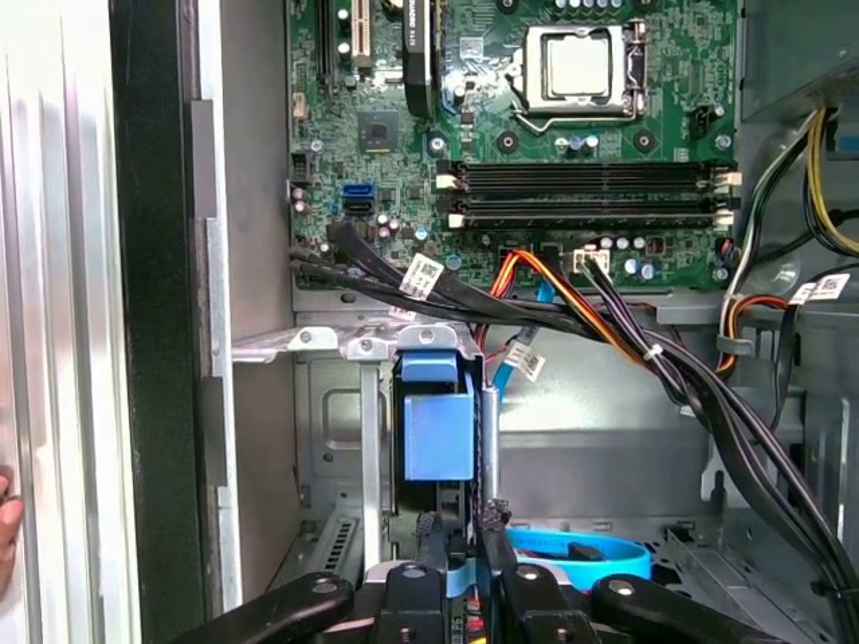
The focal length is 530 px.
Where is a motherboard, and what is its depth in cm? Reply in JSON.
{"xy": [473, 130], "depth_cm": 29.2}
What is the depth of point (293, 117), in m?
0.292
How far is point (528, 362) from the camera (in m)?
0.264
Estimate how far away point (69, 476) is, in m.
0.330
